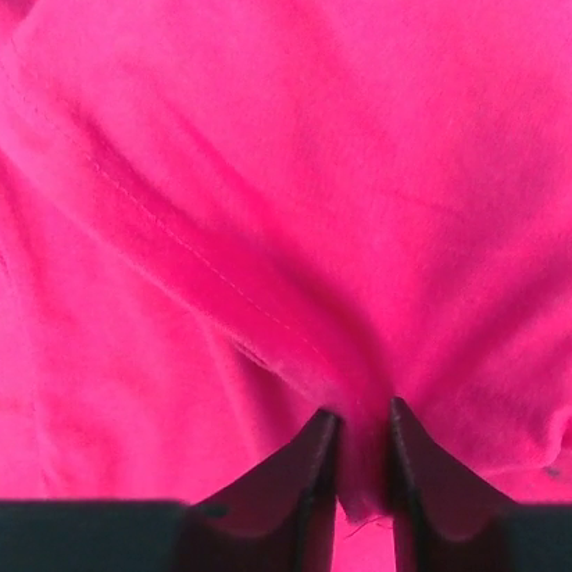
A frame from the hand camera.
fingertips to the fabric at <218, 220>, forward component along the gripper's pointing direction only in centimeters?
Answer: The fabric at <218, 220>: 3.3 centimeters.
How far should you strafe to line up with the fabric at <218, 220> in centimeters?
Answer: Best guess: 3.8 centimeters to the left.
